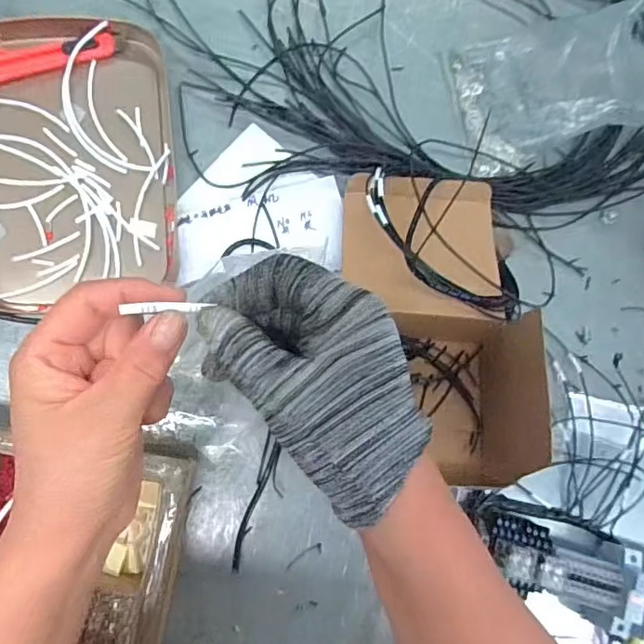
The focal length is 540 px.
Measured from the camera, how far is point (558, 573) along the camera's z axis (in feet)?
1.60

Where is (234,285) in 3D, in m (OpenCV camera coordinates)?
(-0.040, -0.016, 0.245)

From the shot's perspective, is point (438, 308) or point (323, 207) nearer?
point (438, 308)

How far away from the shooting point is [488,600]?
0.754ft

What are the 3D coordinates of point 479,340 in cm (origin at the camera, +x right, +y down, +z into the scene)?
(16.1, 2.1, 57.1)

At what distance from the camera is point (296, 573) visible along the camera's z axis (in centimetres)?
51.8

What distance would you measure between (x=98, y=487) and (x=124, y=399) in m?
0.04

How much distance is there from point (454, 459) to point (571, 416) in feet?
0.49

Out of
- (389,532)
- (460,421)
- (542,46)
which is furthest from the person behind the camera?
(542,46)

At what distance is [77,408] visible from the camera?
23.2 centimetres

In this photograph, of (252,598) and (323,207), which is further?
(323,207)

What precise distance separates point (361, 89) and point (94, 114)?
29.0cm

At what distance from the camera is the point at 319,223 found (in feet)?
1.92

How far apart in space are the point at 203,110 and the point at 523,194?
0.36m

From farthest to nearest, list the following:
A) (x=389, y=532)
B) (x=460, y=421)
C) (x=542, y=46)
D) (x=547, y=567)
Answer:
(x=542, y=46) > (x=460, y=421) > (x=547, y=567) > (x=389, y=532)

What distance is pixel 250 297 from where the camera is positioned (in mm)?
245

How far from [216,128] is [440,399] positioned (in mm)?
373

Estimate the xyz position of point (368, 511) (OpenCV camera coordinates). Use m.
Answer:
(0.018, 0.078, 0.218)

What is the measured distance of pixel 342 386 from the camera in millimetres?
219

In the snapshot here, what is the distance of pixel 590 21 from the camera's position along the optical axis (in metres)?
0.66

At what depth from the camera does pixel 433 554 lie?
223 mm

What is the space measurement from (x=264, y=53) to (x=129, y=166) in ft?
0.66

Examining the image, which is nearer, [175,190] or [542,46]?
[175,190]
